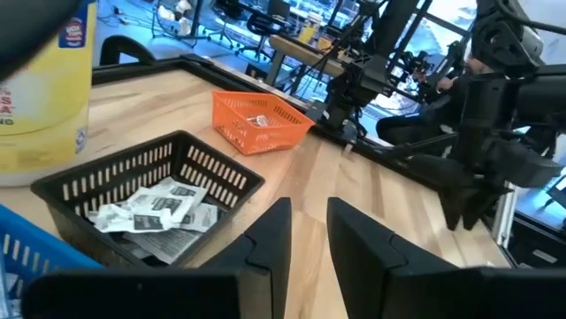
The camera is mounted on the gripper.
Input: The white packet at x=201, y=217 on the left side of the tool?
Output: yes
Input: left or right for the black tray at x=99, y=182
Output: My answer: left.
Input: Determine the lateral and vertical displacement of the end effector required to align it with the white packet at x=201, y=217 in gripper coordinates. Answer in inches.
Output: Move the gripper 3.8 in left and 3.8 in down.
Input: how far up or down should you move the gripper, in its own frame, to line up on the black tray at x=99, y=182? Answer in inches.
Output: The gripper's vertical error to the black tray at x=99, y=182, expressed in its own frame, is 1.7 in down.
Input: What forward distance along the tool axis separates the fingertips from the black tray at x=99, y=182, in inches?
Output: About 4.9 in, forward only.
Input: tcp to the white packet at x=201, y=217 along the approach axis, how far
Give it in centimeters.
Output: 15.7 cm in the pointing direction.
